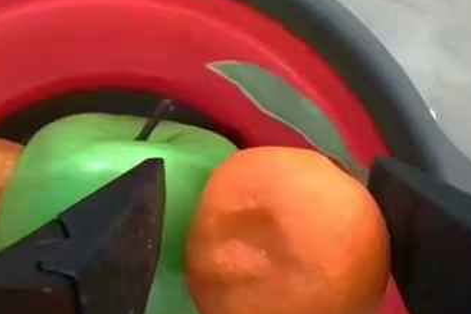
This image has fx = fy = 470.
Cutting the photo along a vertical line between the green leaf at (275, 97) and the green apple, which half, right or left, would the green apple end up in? left
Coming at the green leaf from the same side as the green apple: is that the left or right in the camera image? left
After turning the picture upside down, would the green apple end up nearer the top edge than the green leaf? yes
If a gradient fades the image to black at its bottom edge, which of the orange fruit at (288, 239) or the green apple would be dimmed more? the orange fruit
